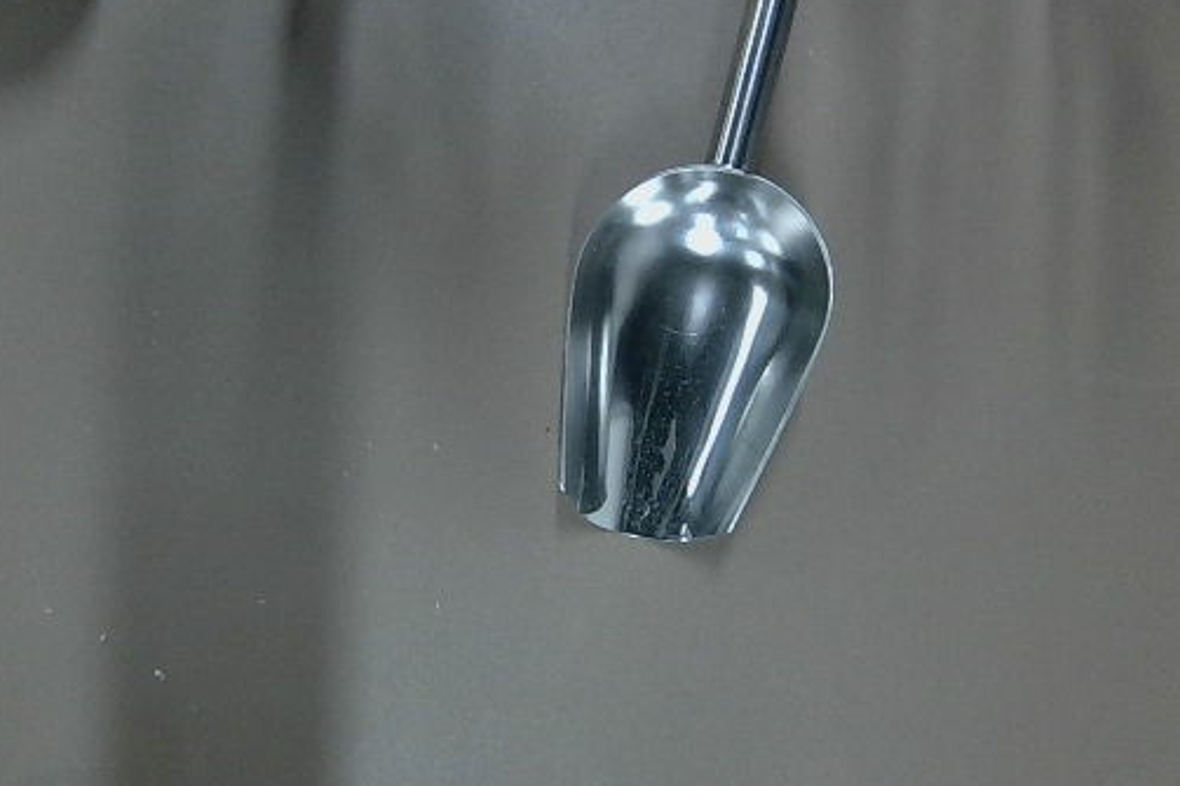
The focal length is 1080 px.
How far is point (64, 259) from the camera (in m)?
0.442
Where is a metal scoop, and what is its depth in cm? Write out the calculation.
Location: (704, 270)
Edge pixels: (615, 206), (827, 248)
Apparent size = √((827 - 615)² + (248 - 206)²) = 216 px
Actual size ≈ 8.1 cm
Depth = focal length × actual size / apparent size = 1080 × 8.1 / 216 = 40.5 cm
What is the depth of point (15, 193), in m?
0.442
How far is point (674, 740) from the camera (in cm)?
44.1
